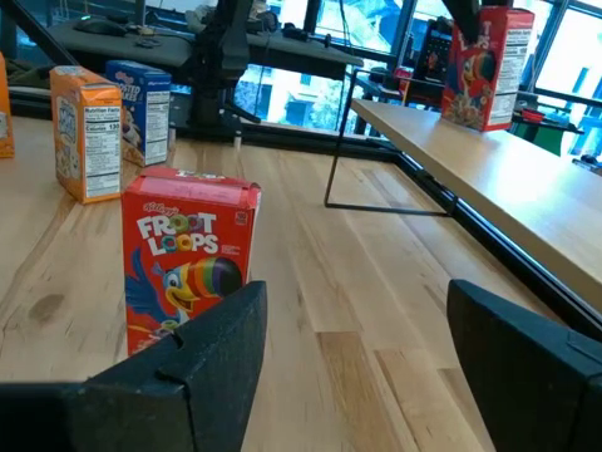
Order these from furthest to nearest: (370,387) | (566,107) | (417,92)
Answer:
(566,107), (417,92), (370,387)

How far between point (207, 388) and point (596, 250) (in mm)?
220

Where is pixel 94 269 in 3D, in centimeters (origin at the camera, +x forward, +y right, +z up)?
(35.3, -17.4, -3.7)

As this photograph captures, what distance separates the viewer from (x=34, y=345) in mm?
274

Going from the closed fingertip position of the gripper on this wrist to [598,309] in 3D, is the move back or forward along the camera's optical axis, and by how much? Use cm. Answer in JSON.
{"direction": "forward", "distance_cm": 6.2}

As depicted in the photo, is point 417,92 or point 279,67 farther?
point 417,92

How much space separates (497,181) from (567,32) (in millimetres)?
4325

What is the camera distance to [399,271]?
44.1 centimetres

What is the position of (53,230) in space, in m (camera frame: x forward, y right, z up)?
(0.392, -0.231, -0.004)

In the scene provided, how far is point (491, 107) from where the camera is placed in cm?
42.8

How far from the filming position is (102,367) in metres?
0.268

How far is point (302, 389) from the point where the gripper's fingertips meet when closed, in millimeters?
195

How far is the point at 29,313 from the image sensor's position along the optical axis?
0.973 feet

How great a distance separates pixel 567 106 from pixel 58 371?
4.657 metres

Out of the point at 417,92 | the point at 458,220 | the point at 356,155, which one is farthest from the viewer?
the point at 417,92

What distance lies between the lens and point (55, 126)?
0.443 meters

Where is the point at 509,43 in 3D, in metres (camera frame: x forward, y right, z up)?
(0.407, 0.217, 0.190)

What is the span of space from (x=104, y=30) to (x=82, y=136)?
0.898m

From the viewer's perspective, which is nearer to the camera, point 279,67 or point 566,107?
point 279,67

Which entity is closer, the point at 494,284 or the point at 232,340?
the point at 232,340

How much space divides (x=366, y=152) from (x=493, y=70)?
379 mm

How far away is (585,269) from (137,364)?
7.78 inches

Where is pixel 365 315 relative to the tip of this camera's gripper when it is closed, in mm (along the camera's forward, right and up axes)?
(253, 42, -62)

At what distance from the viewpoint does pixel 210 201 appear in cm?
23.0

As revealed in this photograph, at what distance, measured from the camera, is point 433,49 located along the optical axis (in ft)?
7.395

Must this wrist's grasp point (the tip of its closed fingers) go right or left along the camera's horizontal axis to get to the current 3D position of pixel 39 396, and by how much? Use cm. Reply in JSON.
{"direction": "left", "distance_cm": 4.0}

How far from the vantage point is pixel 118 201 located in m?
0.463
